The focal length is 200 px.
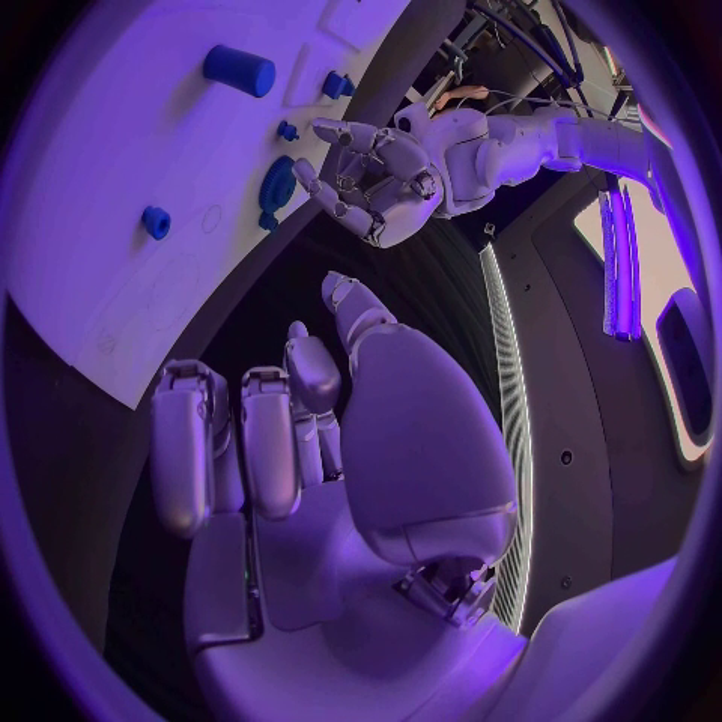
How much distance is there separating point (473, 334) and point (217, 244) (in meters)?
1.911

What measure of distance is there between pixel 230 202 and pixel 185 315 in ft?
0.343

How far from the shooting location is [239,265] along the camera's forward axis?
0.769 ft

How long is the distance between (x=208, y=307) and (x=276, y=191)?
138mm

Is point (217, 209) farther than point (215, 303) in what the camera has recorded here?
No

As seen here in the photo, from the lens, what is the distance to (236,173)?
131 millimetres

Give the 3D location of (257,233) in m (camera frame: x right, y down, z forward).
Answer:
(-0.131, -0.136, 0.233)

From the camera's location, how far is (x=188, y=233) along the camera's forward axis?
11.8 cm

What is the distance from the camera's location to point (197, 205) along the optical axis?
111 millimetres

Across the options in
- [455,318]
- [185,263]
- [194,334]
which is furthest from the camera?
[455,318]

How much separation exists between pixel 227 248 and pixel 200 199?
3.15 inches

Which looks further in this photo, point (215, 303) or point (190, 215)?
point (215, 303)

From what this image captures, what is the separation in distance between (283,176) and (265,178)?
0.022 meters

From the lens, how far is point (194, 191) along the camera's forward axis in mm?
100

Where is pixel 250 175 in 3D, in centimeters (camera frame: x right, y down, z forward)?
(-10.2, -14.4, 14.9)

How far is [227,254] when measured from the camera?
0.194m

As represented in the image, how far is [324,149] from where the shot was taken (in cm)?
24.4

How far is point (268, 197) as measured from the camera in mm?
187

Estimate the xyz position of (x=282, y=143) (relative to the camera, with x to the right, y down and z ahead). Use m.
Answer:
(-0.078, -0.184, 0.158)

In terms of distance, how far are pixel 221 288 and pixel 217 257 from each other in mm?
49

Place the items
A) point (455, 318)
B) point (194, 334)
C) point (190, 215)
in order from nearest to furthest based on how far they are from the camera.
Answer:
point (190, 215)
point (194, 334)
point (455, 318)

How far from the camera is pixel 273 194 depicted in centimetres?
19.1
